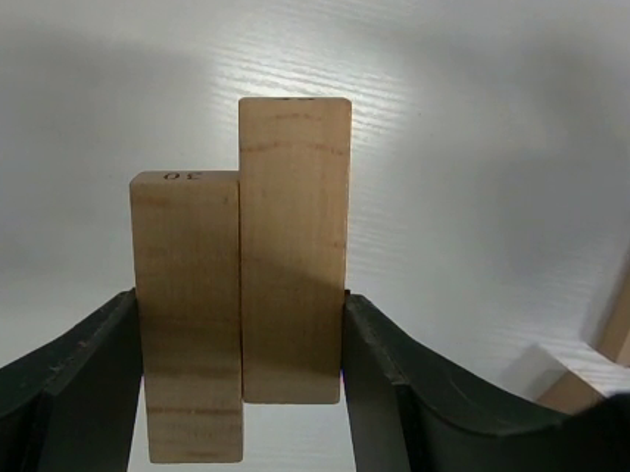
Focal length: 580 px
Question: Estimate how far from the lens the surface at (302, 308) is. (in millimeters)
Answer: 141 millimeters

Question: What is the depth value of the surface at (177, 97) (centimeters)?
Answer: 23.2 centimeters

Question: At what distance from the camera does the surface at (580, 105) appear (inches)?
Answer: 11.3 inches

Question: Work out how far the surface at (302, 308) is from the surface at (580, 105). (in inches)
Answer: 8.3 inches

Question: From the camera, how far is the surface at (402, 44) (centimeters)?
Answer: 25.2 centimeters

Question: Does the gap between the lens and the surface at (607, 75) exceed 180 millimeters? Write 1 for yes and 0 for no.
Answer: 1

